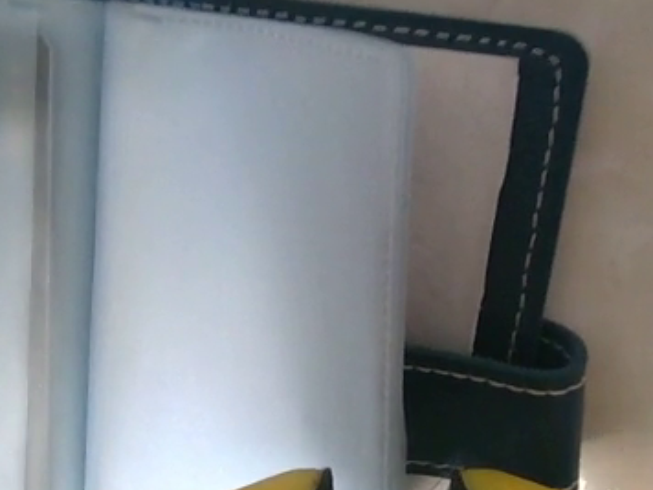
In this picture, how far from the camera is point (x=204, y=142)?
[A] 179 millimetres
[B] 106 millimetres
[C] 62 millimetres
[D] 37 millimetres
[B] 106 millimetres
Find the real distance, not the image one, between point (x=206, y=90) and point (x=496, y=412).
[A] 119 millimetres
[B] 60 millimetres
[B] 60 millimetres
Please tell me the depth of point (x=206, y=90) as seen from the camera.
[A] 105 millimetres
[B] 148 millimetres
[A] 105 millimetres
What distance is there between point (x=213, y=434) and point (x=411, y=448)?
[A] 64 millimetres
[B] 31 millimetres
[B] 31 millimetres
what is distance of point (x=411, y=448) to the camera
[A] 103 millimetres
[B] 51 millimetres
[A] 103 millimetres
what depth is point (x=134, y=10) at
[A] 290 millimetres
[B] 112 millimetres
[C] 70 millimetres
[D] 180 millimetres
[B] 112 millimetres
